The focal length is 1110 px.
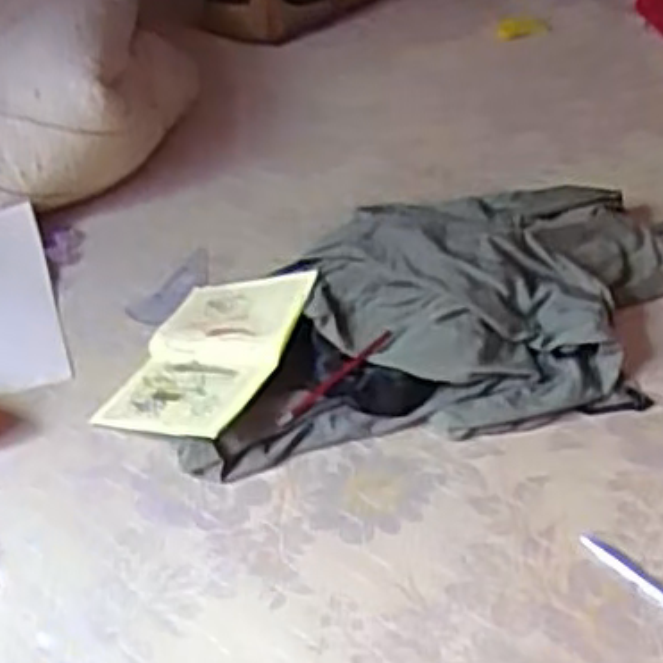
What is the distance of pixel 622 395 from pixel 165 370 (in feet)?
1.54

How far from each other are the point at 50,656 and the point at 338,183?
2.222 ft

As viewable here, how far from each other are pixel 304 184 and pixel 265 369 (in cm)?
32.4

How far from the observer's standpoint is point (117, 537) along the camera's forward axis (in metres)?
1.02

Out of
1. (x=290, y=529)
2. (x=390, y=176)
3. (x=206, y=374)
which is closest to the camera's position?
(x=290, y=529)

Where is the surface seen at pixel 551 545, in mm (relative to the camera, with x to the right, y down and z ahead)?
(200, 196, 1010)

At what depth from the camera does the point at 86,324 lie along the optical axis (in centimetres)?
125.0

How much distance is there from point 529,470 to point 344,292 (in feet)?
0.87

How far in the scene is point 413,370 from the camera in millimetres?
1131

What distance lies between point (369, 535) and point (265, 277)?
1.094 ft

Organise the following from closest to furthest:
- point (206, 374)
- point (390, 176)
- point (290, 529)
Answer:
point (290, 529) < point (206, 374) < point (390, 176)

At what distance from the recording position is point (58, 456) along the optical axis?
1.08m

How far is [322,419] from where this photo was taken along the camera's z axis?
1111 mm

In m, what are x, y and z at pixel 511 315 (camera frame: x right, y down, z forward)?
(0.183, -0.014, 1.158)

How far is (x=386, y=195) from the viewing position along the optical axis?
55.82 inches

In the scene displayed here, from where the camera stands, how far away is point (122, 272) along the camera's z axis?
1309 mm

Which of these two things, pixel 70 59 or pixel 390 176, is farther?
pixel 390 176

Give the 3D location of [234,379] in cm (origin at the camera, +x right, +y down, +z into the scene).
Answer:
(-9.9, 5.0, 112.7)

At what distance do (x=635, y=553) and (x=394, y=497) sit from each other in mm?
225

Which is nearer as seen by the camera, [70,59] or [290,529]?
[290,529]

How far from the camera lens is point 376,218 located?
1.20 meters

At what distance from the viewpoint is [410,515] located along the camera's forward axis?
1.04 meters

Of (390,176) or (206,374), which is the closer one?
(206,374)
